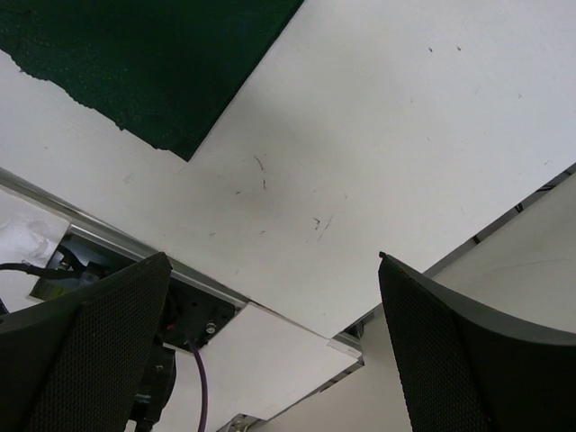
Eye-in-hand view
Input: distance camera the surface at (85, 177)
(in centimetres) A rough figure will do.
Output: 31 centimetres
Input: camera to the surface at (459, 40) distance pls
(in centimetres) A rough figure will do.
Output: 26 centimetres
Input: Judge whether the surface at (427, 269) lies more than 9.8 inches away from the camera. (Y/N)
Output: Y
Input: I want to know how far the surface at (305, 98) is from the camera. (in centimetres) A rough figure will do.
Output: 28 centimetres
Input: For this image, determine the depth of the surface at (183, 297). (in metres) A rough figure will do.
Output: 0.40 metres
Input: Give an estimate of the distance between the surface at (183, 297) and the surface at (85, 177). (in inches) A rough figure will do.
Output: 7 inches
